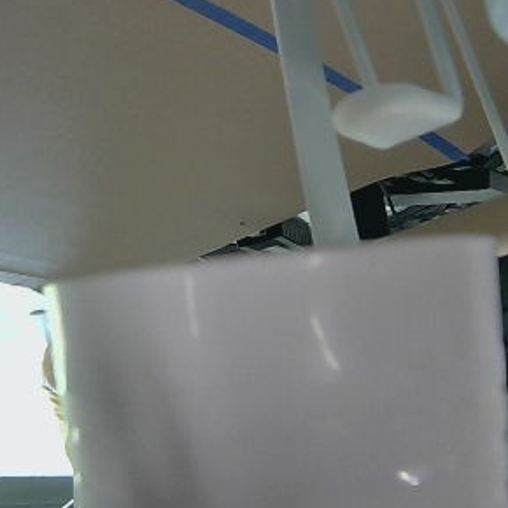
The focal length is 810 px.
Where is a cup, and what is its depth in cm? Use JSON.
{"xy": [289, 414], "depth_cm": 9.4}
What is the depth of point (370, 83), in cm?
18.1
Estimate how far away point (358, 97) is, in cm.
15.3
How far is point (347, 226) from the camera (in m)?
0.224
